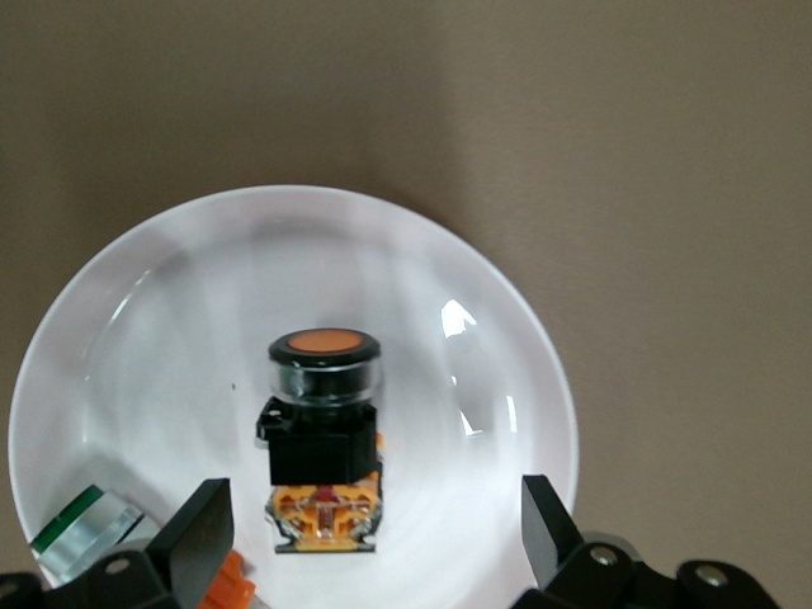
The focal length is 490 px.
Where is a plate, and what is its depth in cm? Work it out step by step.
Position in the image: (142, 390)
Opposite edges: (13, 397), (570, 397)
Apparent span = 570 − 13 = 557 px
Actual span ≈ 17.7 cm
Distance = focal length × actual span / apparent span = 490 × 17.7 / 557 = 15.6 cm
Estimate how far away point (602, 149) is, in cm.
16.7
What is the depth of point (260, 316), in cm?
16.9
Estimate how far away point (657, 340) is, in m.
0.179
